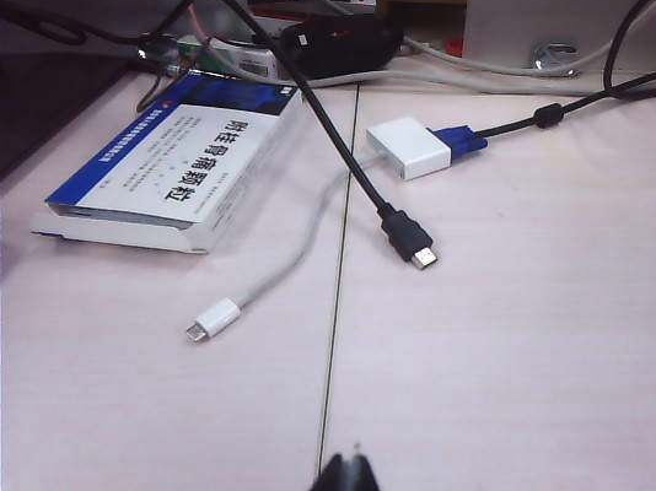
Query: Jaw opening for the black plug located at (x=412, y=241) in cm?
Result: Close to 2 cm.
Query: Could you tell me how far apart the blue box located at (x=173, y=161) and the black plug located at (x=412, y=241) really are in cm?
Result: My estimate is 17 cm.
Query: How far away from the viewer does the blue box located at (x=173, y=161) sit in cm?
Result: I'd estimate 36 cm.
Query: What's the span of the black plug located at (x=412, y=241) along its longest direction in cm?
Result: It's about 4 cm long.
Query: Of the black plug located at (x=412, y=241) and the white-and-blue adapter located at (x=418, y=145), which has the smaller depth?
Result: The black plug is closer to the camera.
